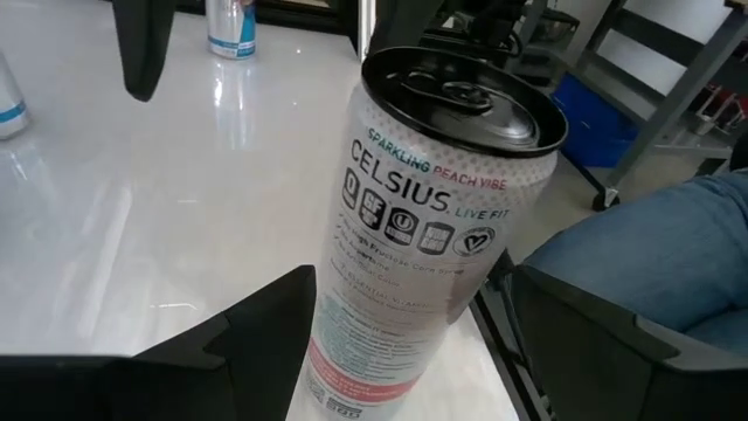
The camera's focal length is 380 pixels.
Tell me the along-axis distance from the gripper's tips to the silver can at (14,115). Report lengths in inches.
around 6.9 in
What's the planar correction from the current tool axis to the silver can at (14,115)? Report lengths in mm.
left by 266 mm / up by 31 mm
